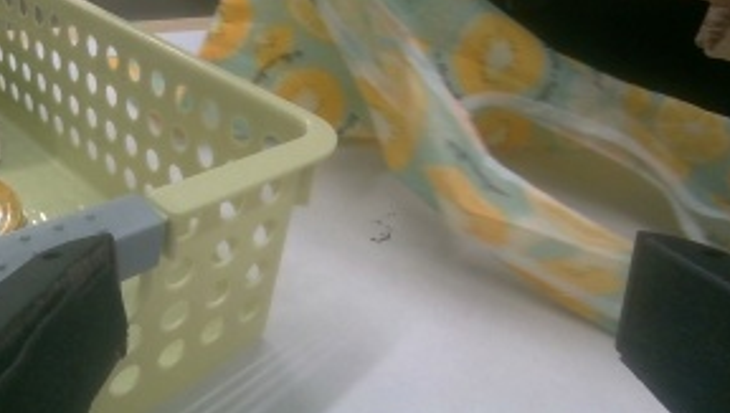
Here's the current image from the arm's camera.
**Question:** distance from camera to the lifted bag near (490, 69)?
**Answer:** The camera is 12.3 inches from the lifted bag near (490, 69).

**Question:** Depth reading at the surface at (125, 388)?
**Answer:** It's roughly 5.7 inches from the lens.

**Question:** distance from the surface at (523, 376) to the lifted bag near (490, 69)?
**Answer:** 6.8 inches or so.

